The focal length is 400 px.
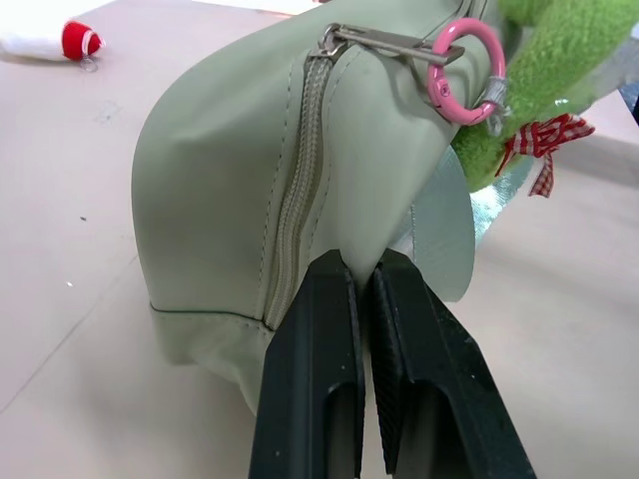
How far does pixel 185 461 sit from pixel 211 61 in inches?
6.62

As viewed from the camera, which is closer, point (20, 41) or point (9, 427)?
point (9, 427)

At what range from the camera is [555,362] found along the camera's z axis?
0.214m

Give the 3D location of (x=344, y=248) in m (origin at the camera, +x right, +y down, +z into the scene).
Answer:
(0.005, 0.002, 0.090)

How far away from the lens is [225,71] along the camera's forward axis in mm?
101

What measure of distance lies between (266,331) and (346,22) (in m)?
0.095

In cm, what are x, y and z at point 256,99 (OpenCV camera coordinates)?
(-1.6, -3.4, 9.5)

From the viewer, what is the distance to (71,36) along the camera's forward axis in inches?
17.53

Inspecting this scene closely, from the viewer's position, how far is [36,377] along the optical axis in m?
0.201

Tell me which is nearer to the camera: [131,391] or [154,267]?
[154,267]

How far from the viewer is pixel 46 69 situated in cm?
45.3

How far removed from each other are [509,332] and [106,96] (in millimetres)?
439

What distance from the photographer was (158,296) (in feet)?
0.442

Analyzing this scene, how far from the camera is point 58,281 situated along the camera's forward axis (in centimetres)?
24.5

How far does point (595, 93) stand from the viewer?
0.099 metres

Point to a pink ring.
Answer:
[466, 70]

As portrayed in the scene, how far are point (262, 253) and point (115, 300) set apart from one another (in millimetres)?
165
